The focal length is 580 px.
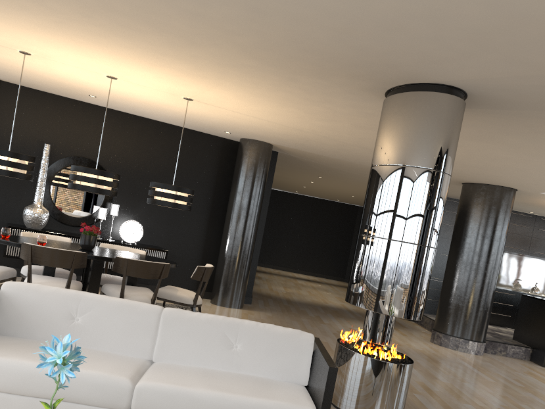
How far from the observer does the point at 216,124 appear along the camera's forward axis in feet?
28.5

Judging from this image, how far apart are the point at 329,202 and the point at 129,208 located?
39.0ft

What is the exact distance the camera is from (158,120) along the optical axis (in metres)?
9.35

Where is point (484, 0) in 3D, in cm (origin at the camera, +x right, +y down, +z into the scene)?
(108, -103, 304)

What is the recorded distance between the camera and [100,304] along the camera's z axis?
3503 millimetres

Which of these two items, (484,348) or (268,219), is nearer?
(484,348)

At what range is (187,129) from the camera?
9.63 meters

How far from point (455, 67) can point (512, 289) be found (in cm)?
1019

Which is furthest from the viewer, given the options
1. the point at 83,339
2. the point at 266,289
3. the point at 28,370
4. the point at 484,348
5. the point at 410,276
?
the point at 266,289

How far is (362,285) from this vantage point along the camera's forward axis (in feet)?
15.5

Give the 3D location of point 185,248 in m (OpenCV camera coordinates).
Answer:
(-1.45, 0.74, 9.68)

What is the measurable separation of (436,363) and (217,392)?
5537mm

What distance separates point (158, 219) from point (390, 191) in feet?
18.3

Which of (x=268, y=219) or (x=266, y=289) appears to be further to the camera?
(x=268, y=219)

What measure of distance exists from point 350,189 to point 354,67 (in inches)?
404

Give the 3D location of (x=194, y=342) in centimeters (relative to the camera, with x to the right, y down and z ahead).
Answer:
(-48, 84, 348)

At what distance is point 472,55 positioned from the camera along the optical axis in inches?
151

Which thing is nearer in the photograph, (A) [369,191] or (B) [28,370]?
(B) [28,370]

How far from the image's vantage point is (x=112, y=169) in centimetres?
916

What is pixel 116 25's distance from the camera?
4.76 meters

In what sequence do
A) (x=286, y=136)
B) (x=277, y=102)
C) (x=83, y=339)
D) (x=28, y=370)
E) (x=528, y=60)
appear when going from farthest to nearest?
(x=286, y=136)
(x=277, y=102)
(x=528, y=60)
(x=83, y=339)
(x=28, y=370)

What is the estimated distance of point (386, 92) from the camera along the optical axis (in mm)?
5083

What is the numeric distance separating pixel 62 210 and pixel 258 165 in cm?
307
